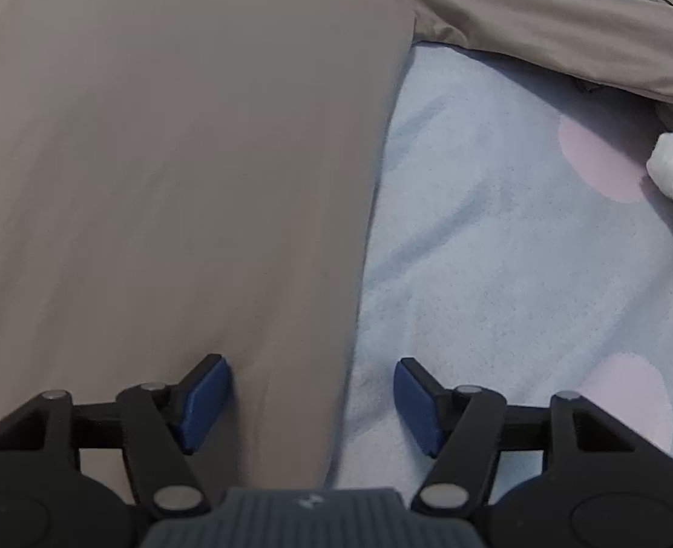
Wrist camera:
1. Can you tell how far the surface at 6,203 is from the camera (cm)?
17.8 centimeters
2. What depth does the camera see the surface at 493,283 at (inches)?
7.0 inches
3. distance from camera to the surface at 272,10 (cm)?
24.3 centimeters
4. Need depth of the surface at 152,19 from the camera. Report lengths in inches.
9.5 inches
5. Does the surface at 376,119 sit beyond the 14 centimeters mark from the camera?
Yes
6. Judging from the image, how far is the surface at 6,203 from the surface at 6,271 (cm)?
3.8 centimeters
